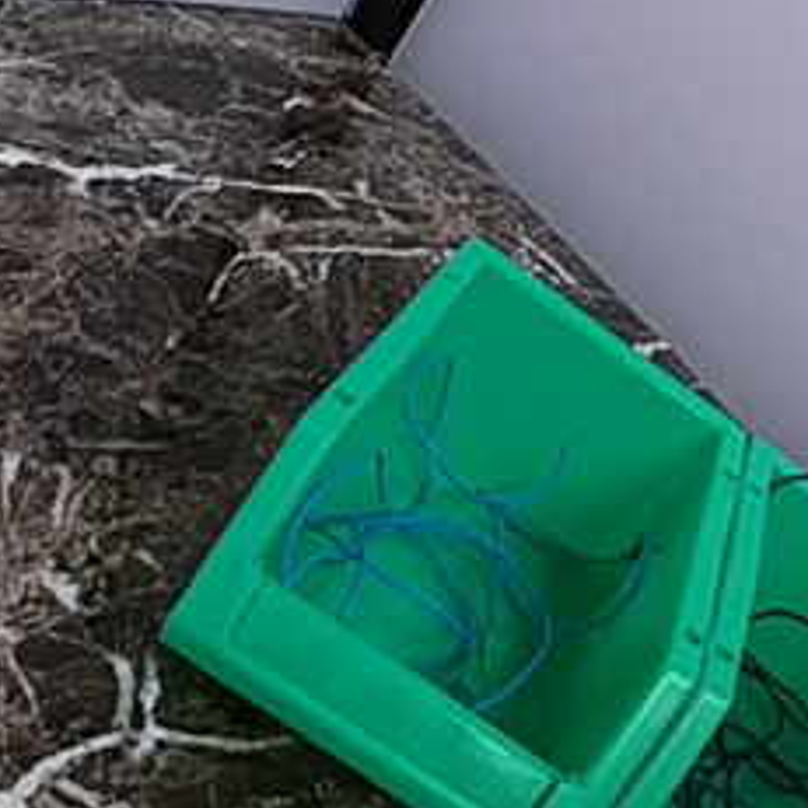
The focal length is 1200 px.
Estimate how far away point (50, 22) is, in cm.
53.5
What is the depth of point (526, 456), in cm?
42.9
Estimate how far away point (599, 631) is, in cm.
37.6
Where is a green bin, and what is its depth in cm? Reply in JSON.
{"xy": [533, 397], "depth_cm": 41.9}
